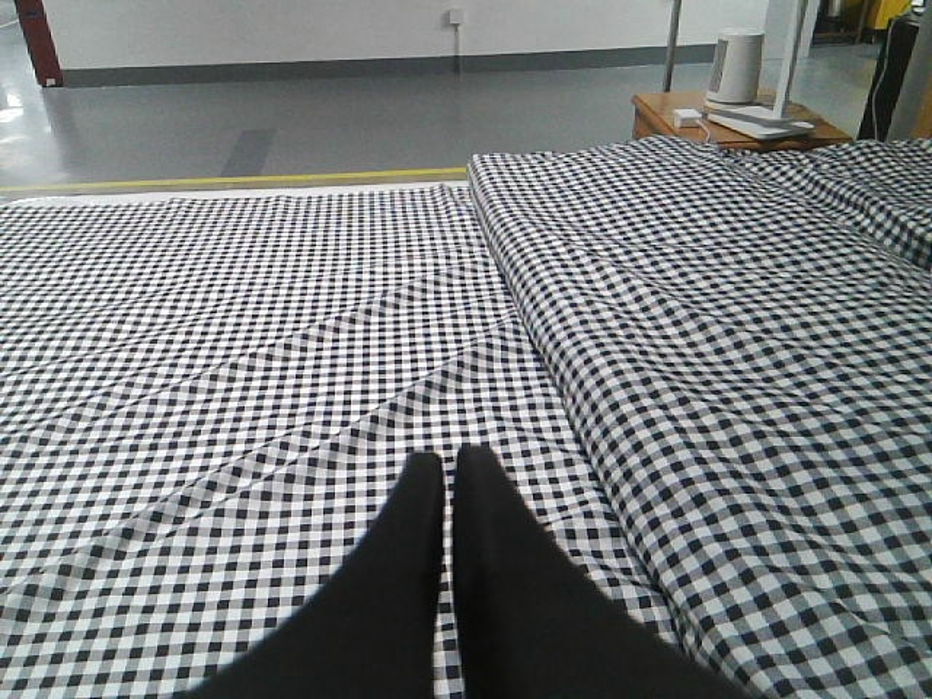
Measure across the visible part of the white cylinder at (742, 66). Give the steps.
Physical size ≈ 11.8 cm
Endpoints: (714, 62), (760, 69)
Size in the image = √((760 − 714)² + (69 − 62)²) = 47 px
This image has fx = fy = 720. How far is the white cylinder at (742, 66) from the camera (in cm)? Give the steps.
Depth = focal length × physical size / size in the image = 720 × 11.8 / 47 = 180.8 cm
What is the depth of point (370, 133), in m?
3.77
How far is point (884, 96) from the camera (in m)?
2.23
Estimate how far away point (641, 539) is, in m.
0.62
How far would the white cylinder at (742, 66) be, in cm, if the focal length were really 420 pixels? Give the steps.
Depth = focal length × physical size / size in the image = 420 × 11.8 / 47 = 105.4 cm
